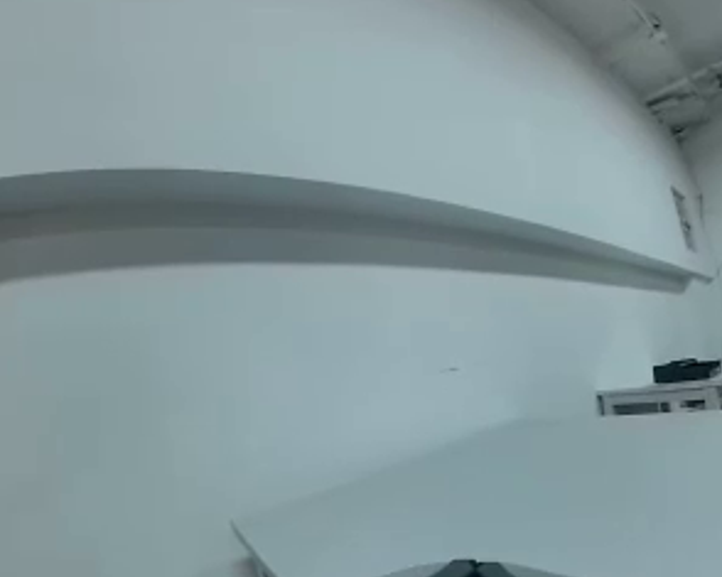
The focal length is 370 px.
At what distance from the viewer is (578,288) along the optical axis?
151.2 centimetres

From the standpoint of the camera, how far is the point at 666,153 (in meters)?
2.45

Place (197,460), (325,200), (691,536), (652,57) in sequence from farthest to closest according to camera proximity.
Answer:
(652,57)
(325,200)
(197,460)
(691,536)

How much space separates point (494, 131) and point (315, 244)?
792 mm

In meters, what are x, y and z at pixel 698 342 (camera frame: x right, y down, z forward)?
(2.662, 0.289, 2.156)

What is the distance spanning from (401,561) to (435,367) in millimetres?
740

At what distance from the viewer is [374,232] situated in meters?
1.14

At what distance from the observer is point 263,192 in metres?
0.96

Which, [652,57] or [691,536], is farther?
[652,57]

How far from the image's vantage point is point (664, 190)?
2.14m

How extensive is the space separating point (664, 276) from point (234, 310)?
8.767ft

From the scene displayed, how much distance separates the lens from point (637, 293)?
1.80 meters

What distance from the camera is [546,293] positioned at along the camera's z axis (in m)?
1.40

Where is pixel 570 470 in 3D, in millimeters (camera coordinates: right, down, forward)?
(356, 311, 518)

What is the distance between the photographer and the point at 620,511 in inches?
12.46

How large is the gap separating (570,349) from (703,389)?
57.3 cm

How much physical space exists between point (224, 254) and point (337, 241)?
0.975ft

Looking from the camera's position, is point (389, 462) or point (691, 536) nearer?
point (691, 536)

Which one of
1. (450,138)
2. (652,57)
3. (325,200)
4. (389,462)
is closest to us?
(389,462)

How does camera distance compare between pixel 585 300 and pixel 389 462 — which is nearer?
pixel 389 462

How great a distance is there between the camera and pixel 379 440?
3.050ft

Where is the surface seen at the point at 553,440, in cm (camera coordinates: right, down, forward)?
(45.3, 35.8, 75.1)

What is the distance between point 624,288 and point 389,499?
1.85 metres
